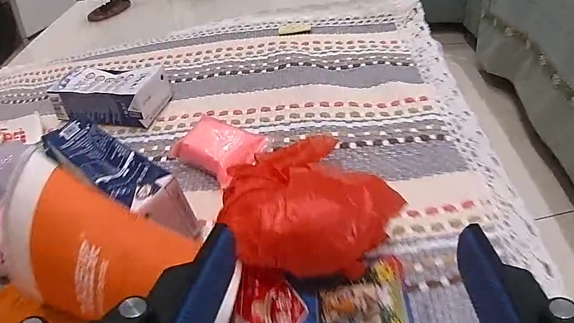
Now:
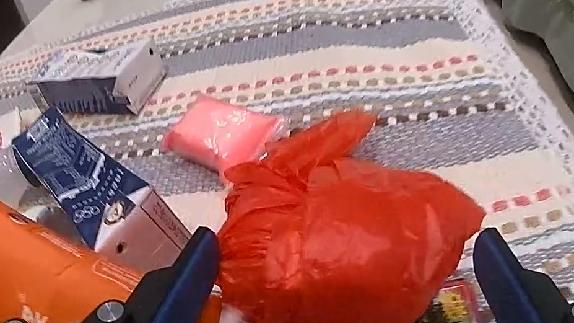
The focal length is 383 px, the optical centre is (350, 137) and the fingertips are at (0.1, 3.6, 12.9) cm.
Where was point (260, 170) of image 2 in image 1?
[252, 168]
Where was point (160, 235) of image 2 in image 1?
[176, 211]
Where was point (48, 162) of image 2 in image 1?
[82, 155]
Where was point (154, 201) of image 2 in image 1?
[174, 186]
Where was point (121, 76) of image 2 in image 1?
[138, 95]
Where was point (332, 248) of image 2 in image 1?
[299, 224]
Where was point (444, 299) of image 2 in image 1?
[378, 267]
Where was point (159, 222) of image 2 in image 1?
[176, 201]
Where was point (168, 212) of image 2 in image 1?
[182, 196]
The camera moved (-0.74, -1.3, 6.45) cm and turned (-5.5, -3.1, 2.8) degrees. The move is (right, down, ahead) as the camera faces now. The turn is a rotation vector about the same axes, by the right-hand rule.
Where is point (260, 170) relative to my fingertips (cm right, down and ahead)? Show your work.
In image 1: (252, 168)
Lens distortion: small
Without the rotation = (252, 168) rotated by (5.5, 3.1, -2.8) degrees = (275, 135)
Parallax in y = 135 - 170 = -35 px
Pixels from centre = 135 - 137 = -2 px
Depth = (focal length * move down - pixels from centre * move ahead) / parallax = (383 * (-1.3) - (-2) * 6.45) / (-35) = (-497.9 - (-12.9)) / (-35) = -485 / (-35) = 13.9 cm
Right of the camera = (x - centre x) * depth / focal length = (260 - 350) * 13.9 / 383 = -3.3 cm
Down from the camera = (y - centre y) * depth / focal length = (170 - 137) * 13.9 / 383 = 1.2 cm
From the fingertips = (right, down, depth) - fingertips = (-3.3, 1.2, 13.9) - (0.1, 3.6, 12.9) = (-3.4, -2.4, 1.0) cm
Between the fingers? no
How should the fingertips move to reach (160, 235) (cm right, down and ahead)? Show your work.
In image 1: (176, 211)
Lens distortion: noticeable, but triangulation still works here
Without the rotation = (176, 211) rotated by (5.5, 3.1, -2.8) degrees = (205, 180)
Parallax in y = 180 - 235 = -55 px
Pixels from centre = 180 - 137 = 43 px
Depth = (focal length * move down - pixels from centre * move ahead) / parallax = (383 * (-1.3) - 43 * 6.45) / (-55) = (-497.9 - 277.35) / (-55) = -775.25 / (-55) = 14.1 cm
Right of the camera ~ -7.9 cm
Down from the camera ~ 4.1 cm
From the fingertips = (right, down, depth) - fingertips = (-7.9, 4.1, 14.1) - (0.1, 3.6, 12.9) = (-8.0, 0.5, 1.2) cm
Between the fingers? no
